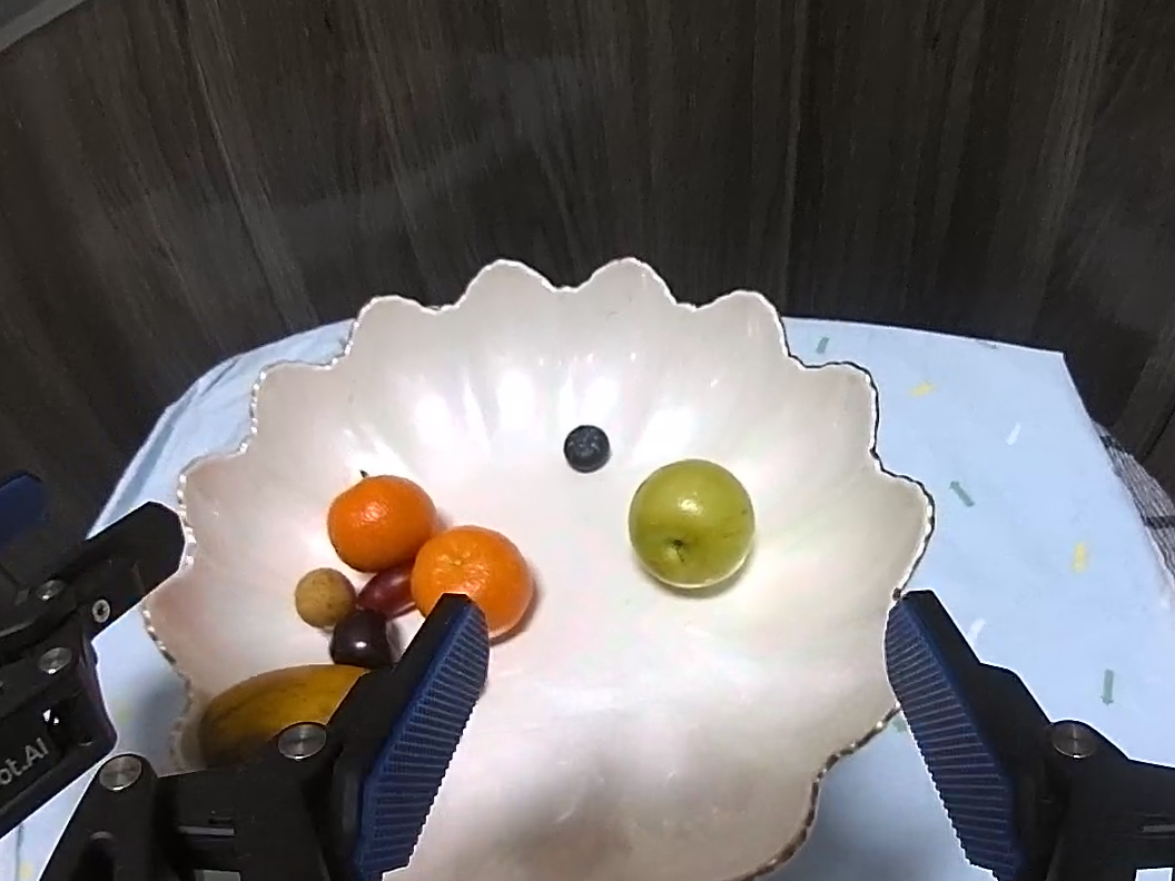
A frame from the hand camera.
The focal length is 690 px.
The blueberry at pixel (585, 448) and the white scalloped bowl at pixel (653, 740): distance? 5.3 inches.
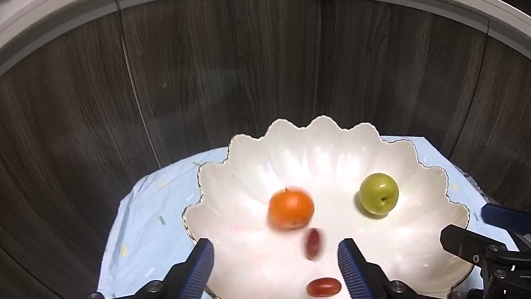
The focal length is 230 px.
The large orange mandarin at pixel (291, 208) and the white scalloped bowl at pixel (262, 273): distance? 2.7 inches.
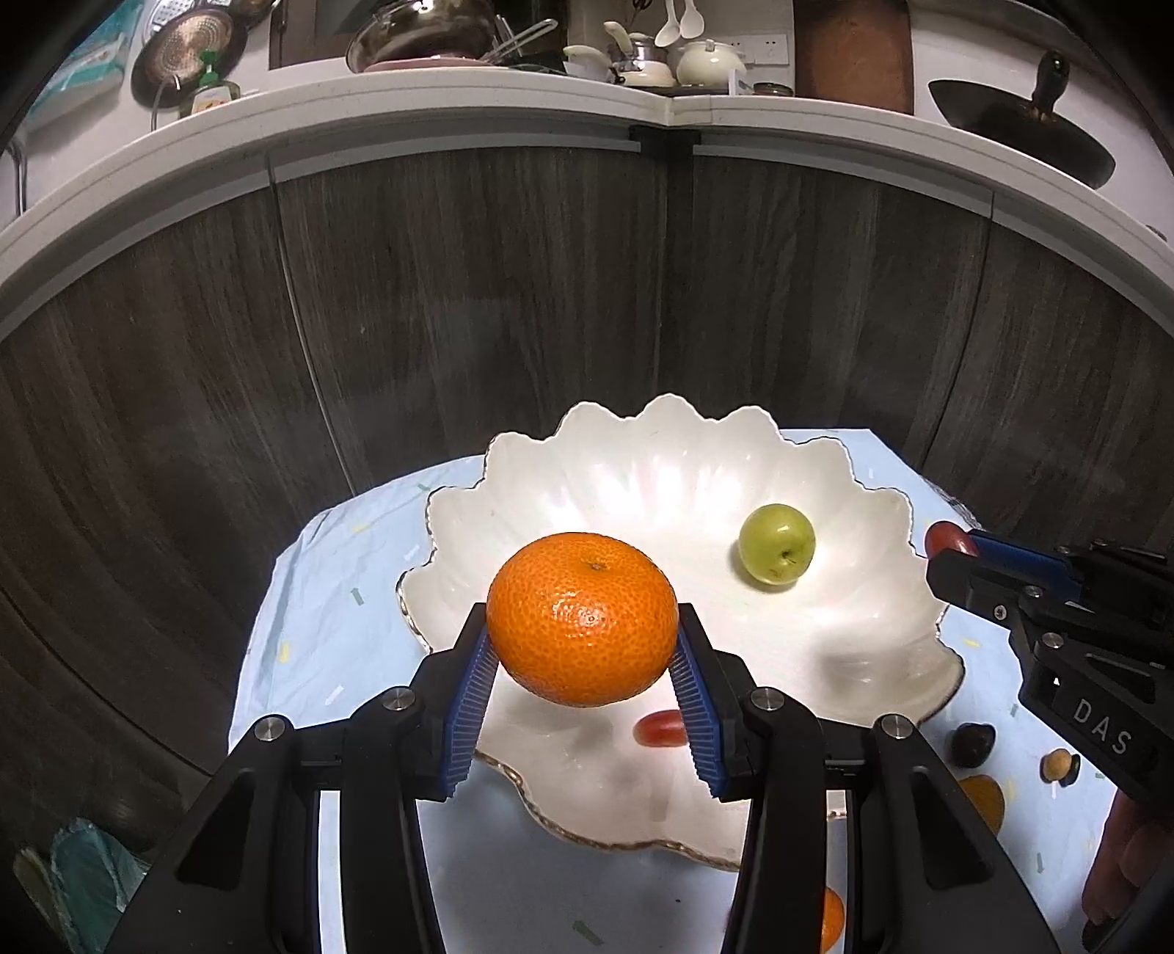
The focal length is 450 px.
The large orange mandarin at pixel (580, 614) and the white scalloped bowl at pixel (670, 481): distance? 9.1 inches.
